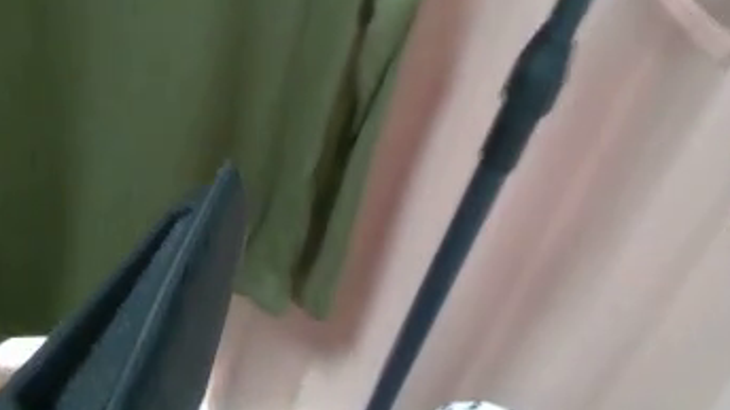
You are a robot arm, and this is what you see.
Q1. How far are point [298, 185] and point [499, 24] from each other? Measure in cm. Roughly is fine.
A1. ~26 cm

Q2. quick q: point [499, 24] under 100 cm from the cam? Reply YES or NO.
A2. YES

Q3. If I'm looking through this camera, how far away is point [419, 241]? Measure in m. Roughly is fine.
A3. Roughly 0.84 m from the viewpoint.

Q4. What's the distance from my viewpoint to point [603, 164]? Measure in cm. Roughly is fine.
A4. Around 73 cm.

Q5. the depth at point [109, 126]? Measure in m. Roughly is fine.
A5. The camera is 0.52 m from point [109, 126].

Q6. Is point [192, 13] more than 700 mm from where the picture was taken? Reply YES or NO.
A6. NO

